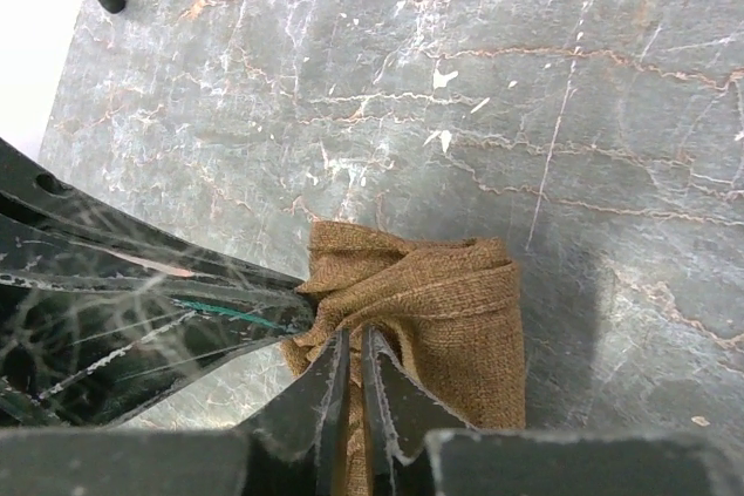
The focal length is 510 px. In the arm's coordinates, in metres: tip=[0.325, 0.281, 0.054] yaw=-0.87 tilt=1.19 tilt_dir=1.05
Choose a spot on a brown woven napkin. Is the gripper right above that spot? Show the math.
Brown woven napkin: at (434, 290)
Where the gripper would land: (440, 346)
Offset right in the picture ≈ 0.025 m
Offset up in the picture ≈ 0.013 m
Picture right, in the arm's axes = (cos(yaw), sin(yaw)) = (cos(-0.87), sin(-0.87)) = (0.645, -0.764)
Picture up, in the arm's axes = (-sin(yaw), cos(yaw)) = (0.764, 0.645)
Move = offset right × picture right + offset up × picture up = 0.025 × (0.645, -0.764) + 0.013 × (0.764, 0.645) = (0.026, -0.011) m
Goal = tip + move = (0.325, 0.281) + (0.026, -0.011) = (0.351, 0.270) m
Length of the move = √(0.026² + (-0.011)²) = 0.028 m
Lined up (within 0.02 m)? 0.028 ≥ 0.02, so no
